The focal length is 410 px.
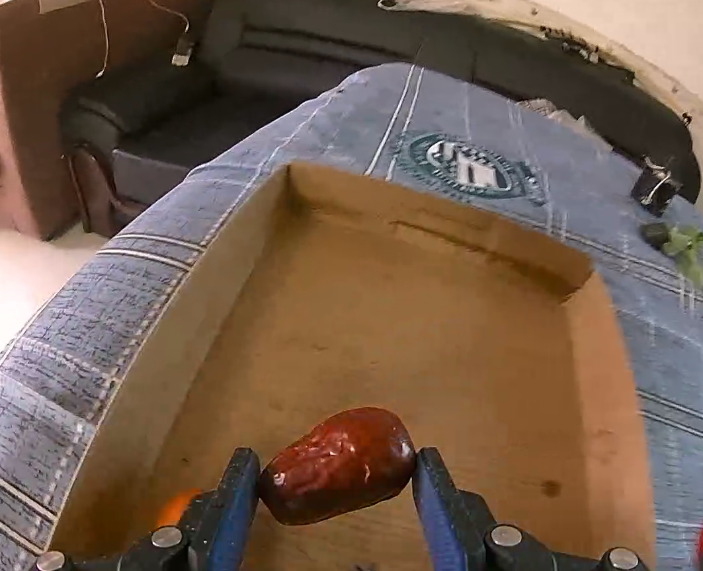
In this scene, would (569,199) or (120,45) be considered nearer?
(569,199)

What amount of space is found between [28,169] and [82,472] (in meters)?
1.377

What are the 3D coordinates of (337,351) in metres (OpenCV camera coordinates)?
(-0.006, 0.030, 0.182)

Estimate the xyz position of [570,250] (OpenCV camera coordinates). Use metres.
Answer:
(0.133, -0.026, 0.224)

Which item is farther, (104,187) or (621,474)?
(104,187)

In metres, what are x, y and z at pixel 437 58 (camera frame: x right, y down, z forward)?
(0.267, -0.720, 1.114)

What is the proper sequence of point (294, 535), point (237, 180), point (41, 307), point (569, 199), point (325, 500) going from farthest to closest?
1. point (569, 199)
2. point (237, 180)
3. point (41, 307)
4. point (294, 535)
5. point (325, 500)

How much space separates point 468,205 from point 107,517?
23.1 cm

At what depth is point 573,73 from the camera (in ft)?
3.370

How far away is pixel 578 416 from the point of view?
182 millimetres

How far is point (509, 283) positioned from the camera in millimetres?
242

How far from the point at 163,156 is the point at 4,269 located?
0.806 metres

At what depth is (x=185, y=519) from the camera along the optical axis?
7.5 cm

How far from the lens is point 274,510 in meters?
0.099

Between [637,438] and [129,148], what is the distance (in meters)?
1.218

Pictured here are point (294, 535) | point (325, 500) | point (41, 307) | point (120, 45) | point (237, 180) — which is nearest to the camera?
point (325, 500)

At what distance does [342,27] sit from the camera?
1142 mm

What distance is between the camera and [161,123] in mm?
1090

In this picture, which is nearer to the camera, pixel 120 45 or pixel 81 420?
pixel 81 420

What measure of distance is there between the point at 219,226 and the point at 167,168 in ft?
2.918

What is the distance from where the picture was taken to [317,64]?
47.30 inches

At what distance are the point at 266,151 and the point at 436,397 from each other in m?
0.221

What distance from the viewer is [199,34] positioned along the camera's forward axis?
1.230 meters
